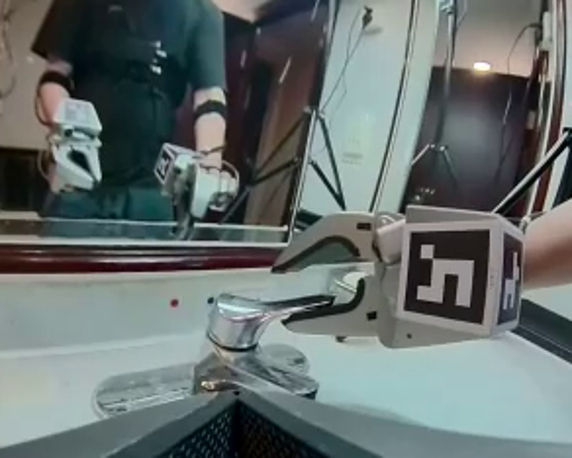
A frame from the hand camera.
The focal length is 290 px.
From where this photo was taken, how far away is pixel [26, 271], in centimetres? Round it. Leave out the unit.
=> 22
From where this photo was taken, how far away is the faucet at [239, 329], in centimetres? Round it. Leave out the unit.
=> 27
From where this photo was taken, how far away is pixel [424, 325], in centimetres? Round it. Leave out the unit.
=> 17
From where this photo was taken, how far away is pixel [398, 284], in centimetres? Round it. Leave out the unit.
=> 20
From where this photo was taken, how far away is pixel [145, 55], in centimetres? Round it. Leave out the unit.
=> 71
